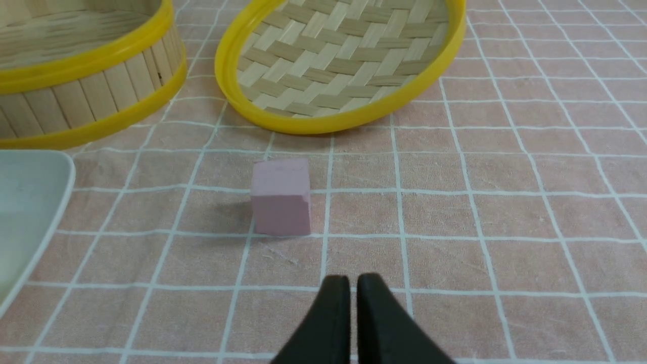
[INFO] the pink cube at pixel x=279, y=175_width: 35 millimetres.
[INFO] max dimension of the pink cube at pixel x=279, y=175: 49 millimetres.
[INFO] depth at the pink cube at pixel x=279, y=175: 286 millimetres.
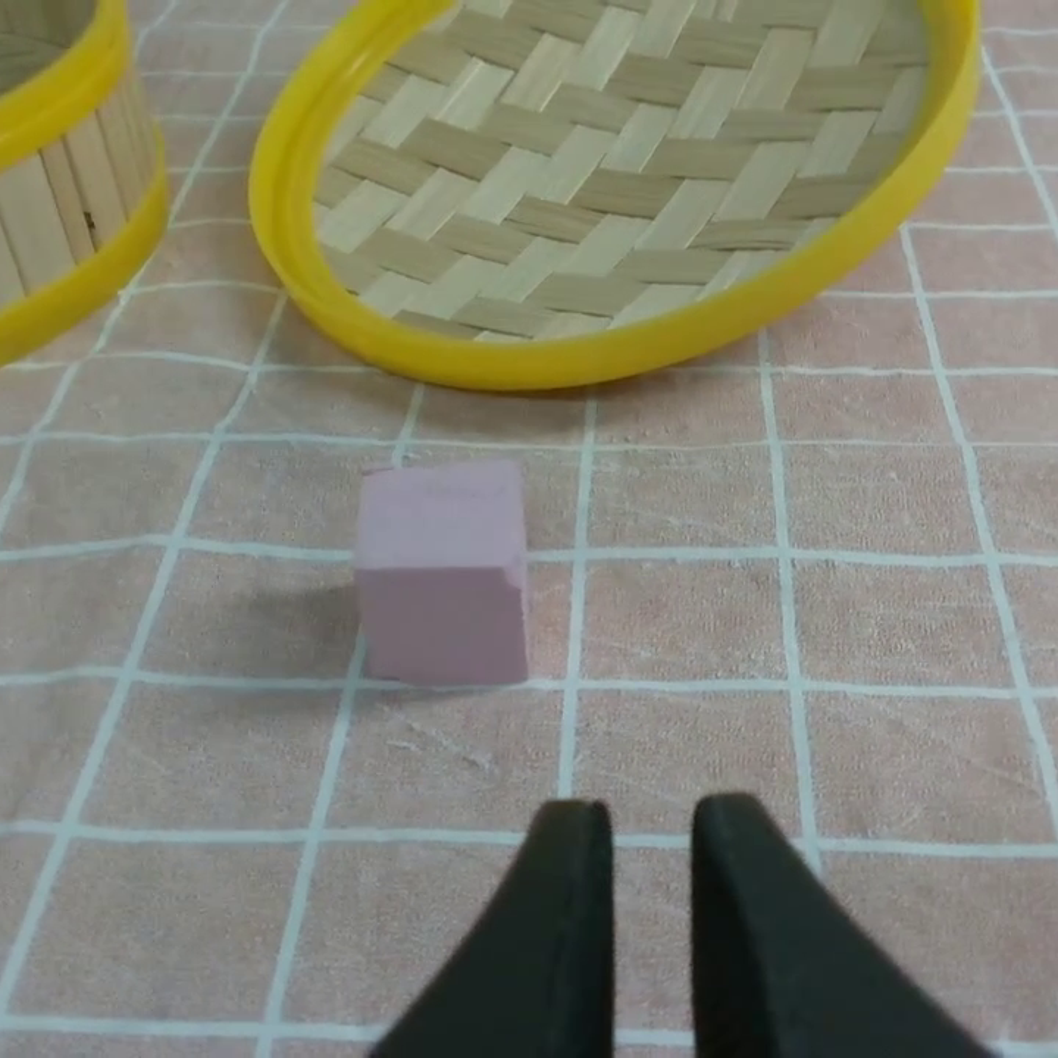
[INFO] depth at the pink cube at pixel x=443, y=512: 286 millimetres.
